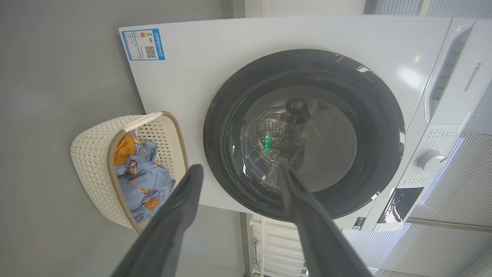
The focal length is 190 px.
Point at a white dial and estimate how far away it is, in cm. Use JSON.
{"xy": [430, 159], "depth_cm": 40.4}
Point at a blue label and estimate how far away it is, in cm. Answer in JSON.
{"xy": [143, 44], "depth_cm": 44.1}
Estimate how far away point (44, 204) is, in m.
0.338
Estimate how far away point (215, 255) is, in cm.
113.9
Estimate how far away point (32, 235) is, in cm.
31.8
